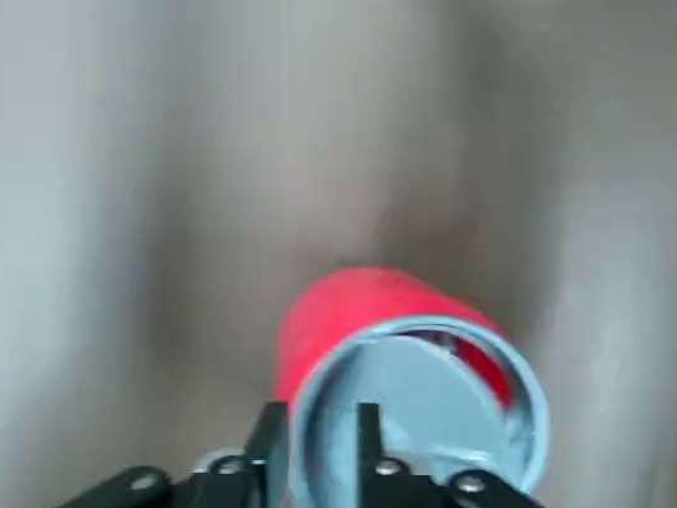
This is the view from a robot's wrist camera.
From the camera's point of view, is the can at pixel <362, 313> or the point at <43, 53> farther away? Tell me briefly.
The point at <43, 53>.

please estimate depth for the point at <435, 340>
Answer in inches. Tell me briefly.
Close to 12 inches.

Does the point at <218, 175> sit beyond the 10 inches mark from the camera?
Yes

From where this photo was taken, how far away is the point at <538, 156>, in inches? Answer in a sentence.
The depth is 20 inches.

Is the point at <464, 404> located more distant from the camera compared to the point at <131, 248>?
No

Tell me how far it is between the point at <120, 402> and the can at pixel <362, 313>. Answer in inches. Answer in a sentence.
That's roughly 12 inches.

